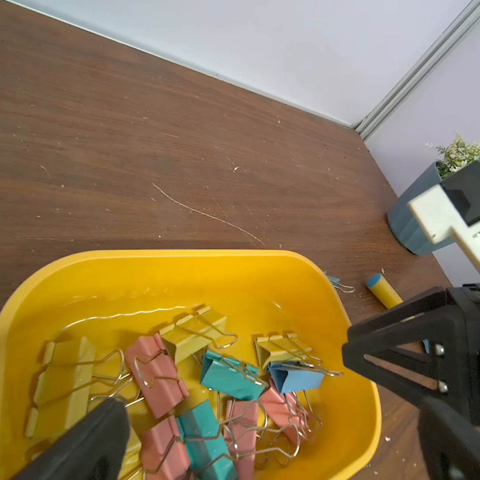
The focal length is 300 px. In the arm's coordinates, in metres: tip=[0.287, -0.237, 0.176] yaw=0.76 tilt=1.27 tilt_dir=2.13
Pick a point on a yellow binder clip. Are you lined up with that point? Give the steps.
Yellow binder clip: at (197, 331)
Spot straight below the gripper: (141, 464)
Gap right in the picture ≈ 0.021 m
Gap up in the picture ≈ 0.084 m
Picture right, in the arm's axes = (cos(yaw), sin(yaw)) = (cos(0.76), sin(0.76)) = (0.725, 0.689)
Picture up, in the arm's axes = (-sin(yaw), cos(yaw)) = (-0.689, 0.725)
Move = gap right × picture right + gap up × picture up = 0.021 × (0.725, 0.689) + 0.084 × (-0.689, 0.725) = (-0.043, 0.075) m
New position = tip + move = (0.287, -0.237) + (-0.043, 0.075) = (0.244, -0.162) m
Distance to move = √((-0.043)² + 0.075²) = 0.086 m
Lined up (within 0.02 m)? 0.086 ≥ 0.02, so no
